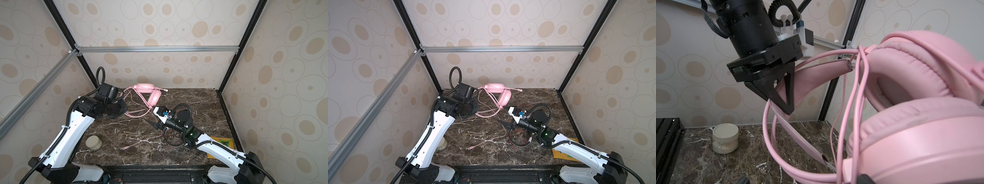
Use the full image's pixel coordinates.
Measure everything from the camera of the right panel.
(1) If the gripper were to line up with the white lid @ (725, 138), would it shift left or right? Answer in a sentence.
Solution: The lateral correction needed for the white lid @ (725, 138) is to the left.
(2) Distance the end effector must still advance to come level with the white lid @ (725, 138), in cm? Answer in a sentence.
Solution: Depth-wise, along the approach, the white lid @ (725, 138) lies in front of the fingers by 30 cm.
